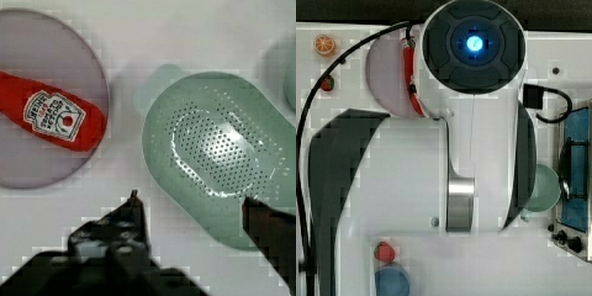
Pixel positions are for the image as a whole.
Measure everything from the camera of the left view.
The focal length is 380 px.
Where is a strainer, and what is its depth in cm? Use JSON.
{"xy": [231, 154], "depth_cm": 51.2}
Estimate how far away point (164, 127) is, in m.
0.51
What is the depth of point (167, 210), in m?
0.55
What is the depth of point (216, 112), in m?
0.51
